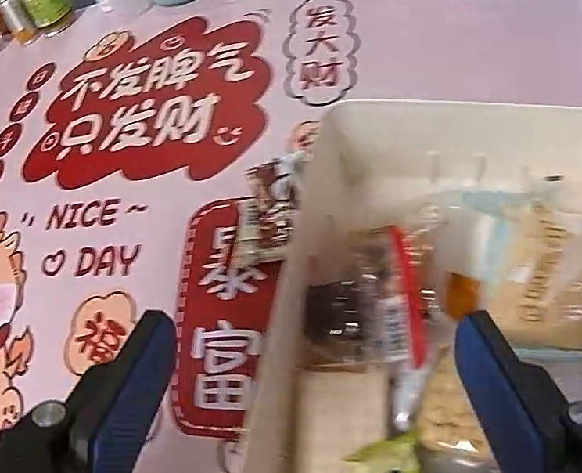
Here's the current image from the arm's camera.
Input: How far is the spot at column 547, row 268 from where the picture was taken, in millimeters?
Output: Approximately 251 mm
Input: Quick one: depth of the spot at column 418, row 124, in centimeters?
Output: Approximately 35 cm
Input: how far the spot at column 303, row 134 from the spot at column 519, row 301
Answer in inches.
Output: Approximately 11 in
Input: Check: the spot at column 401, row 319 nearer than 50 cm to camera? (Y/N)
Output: Y
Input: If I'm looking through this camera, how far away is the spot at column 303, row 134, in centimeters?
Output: Approximately 46 cm
